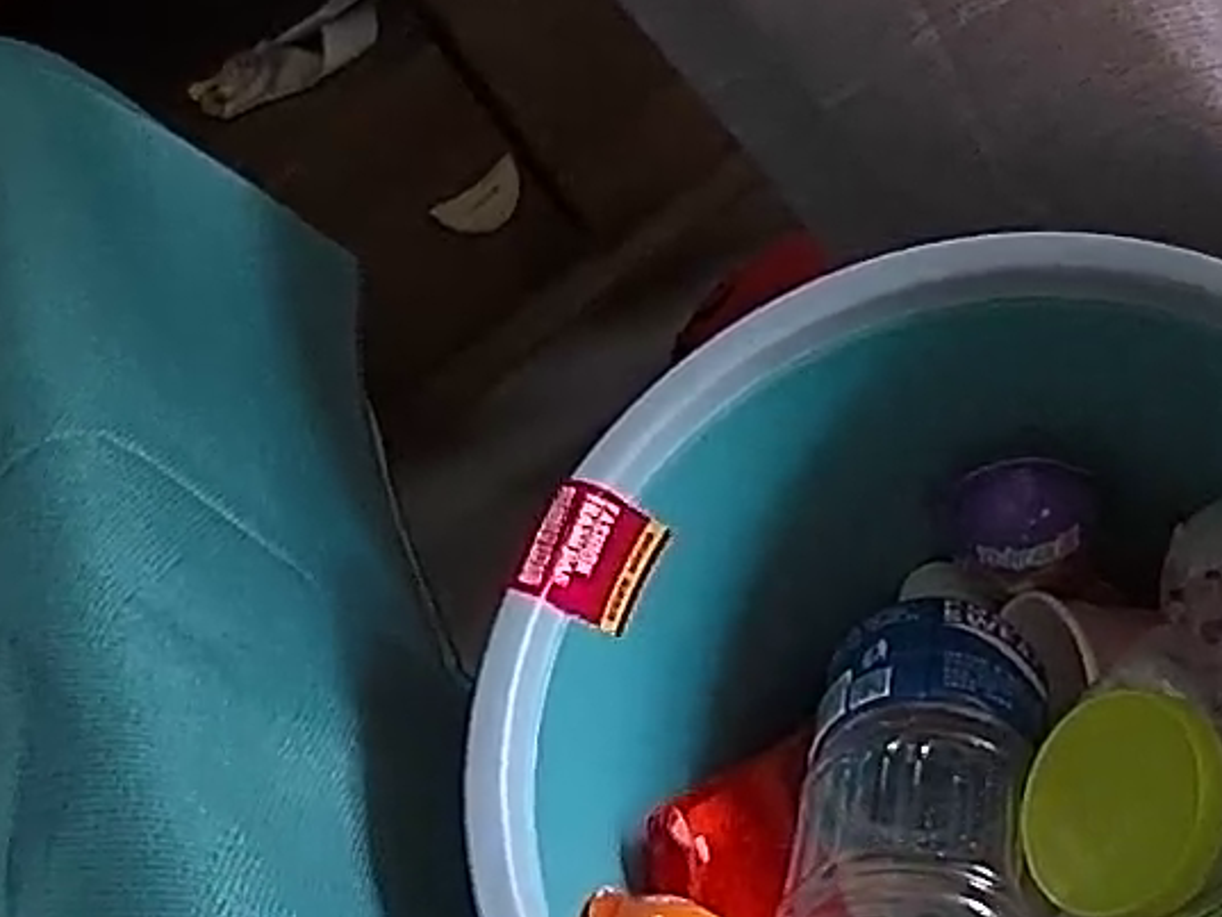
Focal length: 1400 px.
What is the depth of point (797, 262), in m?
0.696
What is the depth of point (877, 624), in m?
0.377
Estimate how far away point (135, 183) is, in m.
0.455
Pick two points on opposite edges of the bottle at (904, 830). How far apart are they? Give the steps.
Physical size ~ 5.4 cm
Edges: (801, 811), (1016, 851)
Size in the image = sqrt((1016 - 801)**2 + (851 - 811)**2) = 219 px
